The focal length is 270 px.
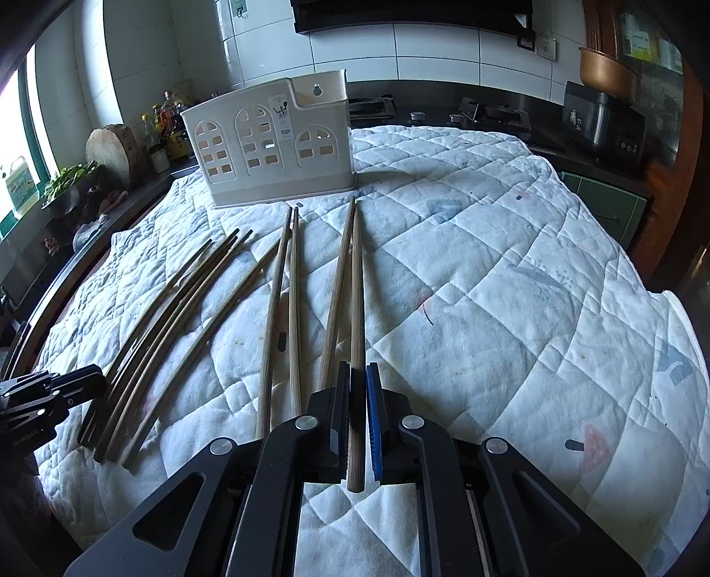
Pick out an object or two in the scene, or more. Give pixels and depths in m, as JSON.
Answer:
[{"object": "holder", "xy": [270, 147], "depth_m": 0.251}]

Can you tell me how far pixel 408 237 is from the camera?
0.223 meters

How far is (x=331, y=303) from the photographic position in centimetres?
17.6

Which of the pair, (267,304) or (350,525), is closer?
(350,525)

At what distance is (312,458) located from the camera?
0.068m

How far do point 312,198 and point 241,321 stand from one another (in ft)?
0.571

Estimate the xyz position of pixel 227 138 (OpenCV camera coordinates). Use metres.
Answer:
(-0.139, -0.181, 0.239)

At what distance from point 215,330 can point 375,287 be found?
0.117 m

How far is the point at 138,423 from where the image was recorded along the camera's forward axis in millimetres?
127

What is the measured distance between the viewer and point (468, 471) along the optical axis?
0.207 ft

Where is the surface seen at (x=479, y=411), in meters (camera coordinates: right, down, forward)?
(0.064, 0.056, 0.121)

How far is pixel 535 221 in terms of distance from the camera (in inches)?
8.94

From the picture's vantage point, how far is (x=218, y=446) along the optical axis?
0.211 feet

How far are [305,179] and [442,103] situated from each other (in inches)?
36.10

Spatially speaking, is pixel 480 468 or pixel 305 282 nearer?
pixel 480 468

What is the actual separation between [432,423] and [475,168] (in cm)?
36.0

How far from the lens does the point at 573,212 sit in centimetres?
23.8
